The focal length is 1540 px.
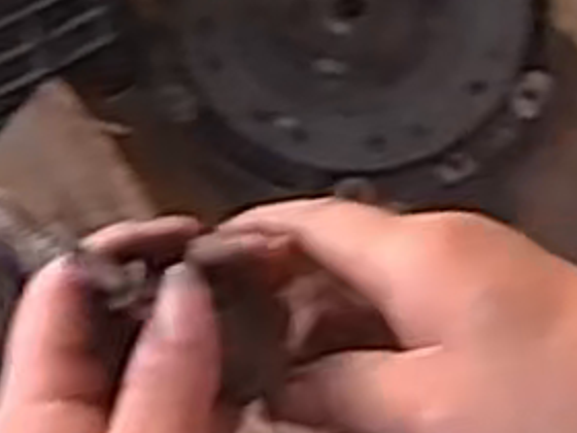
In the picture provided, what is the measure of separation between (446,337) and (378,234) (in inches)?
1.62

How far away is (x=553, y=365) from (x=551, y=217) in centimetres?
53.7

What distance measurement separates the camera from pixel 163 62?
945 mm

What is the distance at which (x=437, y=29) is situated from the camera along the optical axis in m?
0.943

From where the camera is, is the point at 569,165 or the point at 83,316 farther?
the point at 569,165

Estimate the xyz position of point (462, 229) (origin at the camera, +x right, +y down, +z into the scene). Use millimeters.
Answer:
(50, 4, 441)

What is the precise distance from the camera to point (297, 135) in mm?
923

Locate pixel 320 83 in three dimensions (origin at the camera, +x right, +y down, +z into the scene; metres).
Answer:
(0.019, -0.080, 0.932)

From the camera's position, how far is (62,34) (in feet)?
2.910

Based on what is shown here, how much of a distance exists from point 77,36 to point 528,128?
10.65 inches

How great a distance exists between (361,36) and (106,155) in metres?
0.184

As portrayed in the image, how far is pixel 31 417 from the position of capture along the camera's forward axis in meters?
0.407

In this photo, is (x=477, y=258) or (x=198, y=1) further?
(x=198, y=1)

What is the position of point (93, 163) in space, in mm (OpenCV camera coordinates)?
(-108, -29, 860)

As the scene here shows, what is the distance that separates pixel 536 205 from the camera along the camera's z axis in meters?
0.941

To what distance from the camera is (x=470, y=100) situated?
3.032 feet

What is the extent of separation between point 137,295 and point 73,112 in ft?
1.535

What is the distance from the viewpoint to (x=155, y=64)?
0.946 m

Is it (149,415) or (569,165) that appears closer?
(149,415)

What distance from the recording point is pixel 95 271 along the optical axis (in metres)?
0.420

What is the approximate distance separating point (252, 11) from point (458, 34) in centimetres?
12.7
